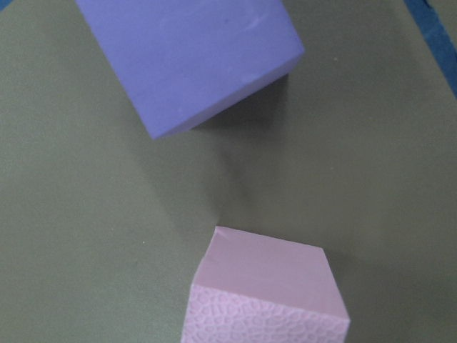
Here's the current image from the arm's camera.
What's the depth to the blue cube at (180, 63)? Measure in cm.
11.0 centimetres
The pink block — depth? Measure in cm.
12.8 centimetres
